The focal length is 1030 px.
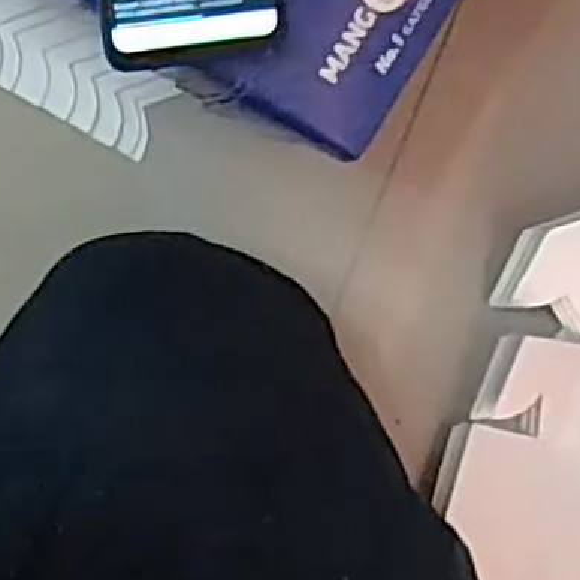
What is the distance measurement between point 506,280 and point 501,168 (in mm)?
66

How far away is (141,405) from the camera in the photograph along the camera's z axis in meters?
0.42

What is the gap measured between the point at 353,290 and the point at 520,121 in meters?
0.14

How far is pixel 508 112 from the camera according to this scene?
601 mm

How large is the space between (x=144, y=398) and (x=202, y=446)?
0.100 feet

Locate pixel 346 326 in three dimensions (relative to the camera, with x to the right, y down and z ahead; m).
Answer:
(0.030, 0.020, 0.596)

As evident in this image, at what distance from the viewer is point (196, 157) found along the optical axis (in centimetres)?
56.6

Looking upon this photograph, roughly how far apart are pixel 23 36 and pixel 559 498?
1.293ft

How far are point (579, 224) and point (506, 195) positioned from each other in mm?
57

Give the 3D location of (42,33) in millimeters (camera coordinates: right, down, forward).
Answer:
(-131, -137, 530)

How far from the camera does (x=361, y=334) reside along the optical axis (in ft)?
1.96

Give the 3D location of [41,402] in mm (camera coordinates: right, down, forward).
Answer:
(-104, 48, 428)

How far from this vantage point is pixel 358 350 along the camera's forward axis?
59.9cm

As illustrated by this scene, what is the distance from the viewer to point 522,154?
2.025ft

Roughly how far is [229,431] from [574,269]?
242 millimetres

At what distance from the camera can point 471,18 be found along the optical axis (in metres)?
0.57

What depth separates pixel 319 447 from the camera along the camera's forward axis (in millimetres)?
428

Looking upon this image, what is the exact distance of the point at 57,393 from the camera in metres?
0.43
